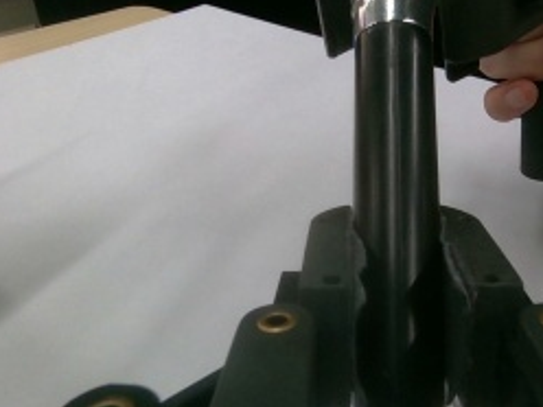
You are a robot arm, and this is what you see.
Which of the surface at <58, 103> or the surface at <386, 370> is the shorter distance from the camera?
Answer:
the surface at <386, 370>
Distance of the black handle located at <393, 226> from the lens? No need to be exact.
Answer:
around 89 millimeters
Checking: how far is the surface at <487, 171> from my camera right now? No need to be exact.
Answer:
around 333 millimeters
Camera-to-surface at <230, 75> range? No need to be exact.
Answer:
around 439 millimeters
What distance separates the surface at <44, 281> from the camera? No need to be exact.
Answer:
around 230 millimeters
